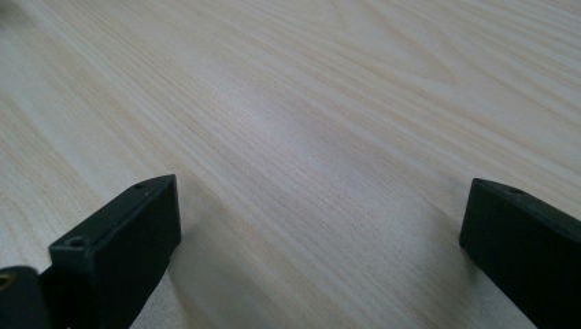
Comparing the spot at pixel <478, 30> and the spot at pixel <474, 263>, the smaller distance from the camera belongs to the spot at pixel <474, 263>.
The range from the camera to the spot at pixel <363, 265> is 0.095 metres.
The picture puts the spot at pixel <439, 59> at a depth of 0.135 metres.
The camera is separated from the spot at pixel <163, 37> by 0.142 metres.
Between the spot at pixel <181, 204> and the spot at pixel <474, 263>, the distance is 0.099 metres.
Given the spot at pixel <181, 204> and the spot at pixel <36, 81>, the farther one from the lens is the spot at pixel <36, 81>.
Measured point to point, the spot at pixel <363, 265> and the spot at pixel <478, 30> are 0.129 metres apart.
